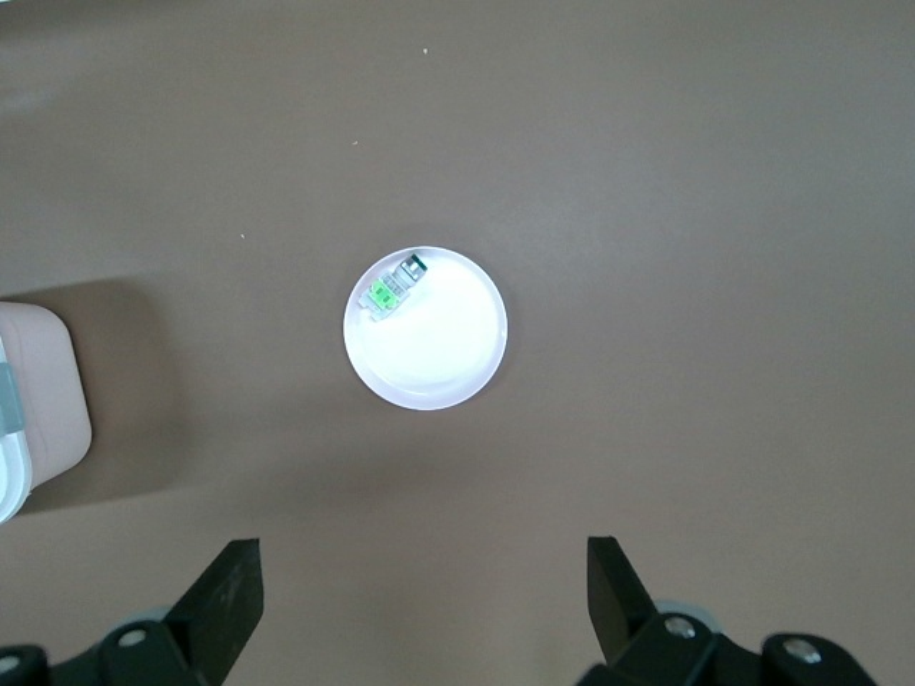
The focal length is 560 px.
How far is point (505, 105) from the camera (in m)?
0.619
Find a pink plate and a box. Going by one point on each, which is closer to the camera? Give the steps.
Pink plate: pixel (436, 359), depth ≈ 64.3 cm
Box: pixel (36, 408), depth ≈ 54.5 cm
Depths: 54.5 < 64.3
Closer to the camera: box
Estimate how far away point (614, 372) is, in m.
0.644
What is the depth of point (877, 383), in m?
0.643
